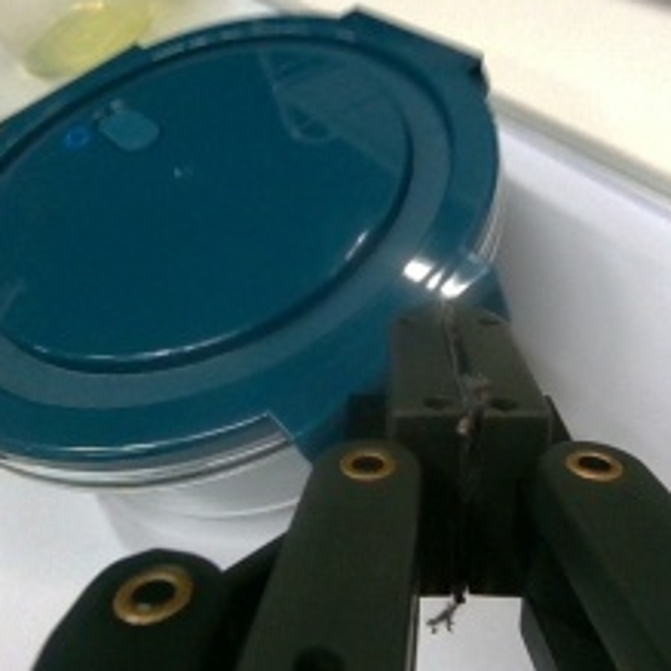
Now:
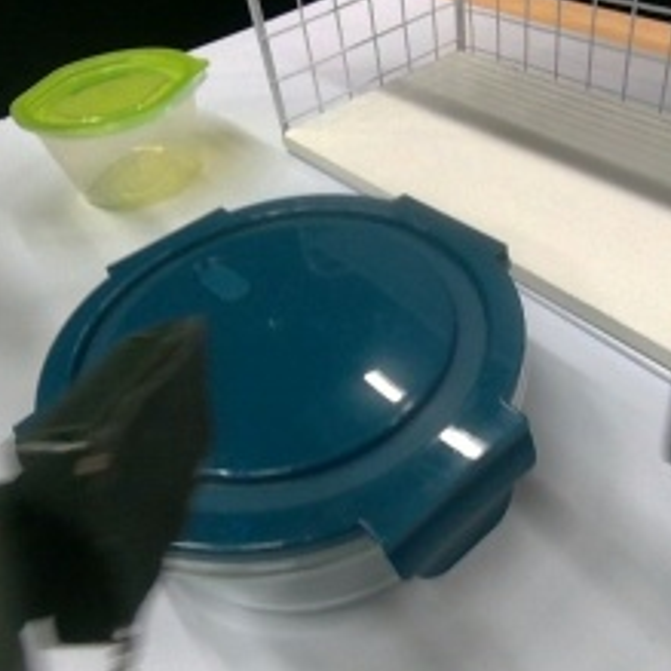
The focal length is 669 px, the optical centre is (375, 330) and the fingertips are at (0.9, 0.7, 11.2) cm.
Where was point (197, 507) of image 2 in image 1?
[63, 402]
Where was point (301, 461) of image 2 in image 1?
[202, 338]
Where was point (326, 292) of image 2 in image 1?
[251, 131]
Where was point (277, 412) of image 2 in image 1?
[177, 279]
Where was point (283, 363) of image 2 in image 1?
[190, 219]
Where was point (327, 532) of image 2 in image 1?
[226, 427]
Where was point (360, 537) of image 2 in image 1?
[270, 433]
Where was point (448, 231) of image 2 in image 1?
[406, 45]
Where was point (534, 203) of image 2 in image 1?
[540, 26]
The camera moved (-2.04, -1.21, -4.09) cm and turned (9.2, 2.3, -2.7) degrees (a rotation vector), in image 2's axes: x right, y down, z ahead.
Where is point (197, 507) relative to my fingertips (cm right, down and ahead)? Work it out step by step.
Match in image 1: (63, 402)
Lens distortion: small
With the camera's turn undone = (63, 402) rotated by (-9.2, -2.3, 2.7) degrees = (14, 500)
Parallax in x = 14 − 197 = -183 px
Pixels from centre = 14 − 375 = -361 px
Depth = (focal length × move right − pixels from centre × move ahead) ÷ parallax = (669 × (-2.04) − (-361) × (-4.09)) ÷ (-183) = (-1364.76 − 1476.49) ÷ (-183) = -2841.25 ÷ (-183) = 15.5 cm
Right of the camera = (x − centre x) × depth ÷ focal length = (197 − 375) × 15.5 ÷ 669 = -4.1 cm
Down from the camera = (y − centre y) × depth ÷ focal length = (507 − 330) × 15.5 ÷ 669 = 4.1 cm
From the fingertips = (right, down, depth) − fingertips = (-4.1, 4.1, 15.5) − (0.9, 0.7, 11.2) = (-5.0, 3.4, 4.3) cm
Would the fingertips close on that exact spot? no
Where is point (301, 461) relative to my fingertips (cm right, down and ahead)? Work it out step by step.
Match in image 1: (202, 338)
Lens distortion: small
With the camera's turn undone = (202, 338) rotated by (-9.2, -2.3, 2.7) degrees = (168, 438)
Parallax in x = 168 − 301 = -133 px
Pixels from centre = 168 − 375 = -207 px
Depth = (focal length × move right − pixels from centre × move ahead) ÷ parallax = (669 × (-2.04) − (-207) × (-4.09)) ÷ (-133) = (-1364.76 − 846.63) ÷ (-133) = -2211.39 ÷ (-133) = 16.6 cm
Right of the camera = (x − centre x) × depth ÷ focal length = (301 − 375) × 16.6 ÷ 669 = -1.8 cm
Down from the camera = (y − centre y) × depth ÷ focal length = (461 − 330) × 16.6 ÷ 669 = 3.3 cm
From the fingertips = (right, down, depth) − fingertips = (-1.8, 3.3, 16.6) − (0.9, 0.7, 11.2) = (-2.7, 2.6, 5.4) cm
Would the fingertips close on that exact spot? no
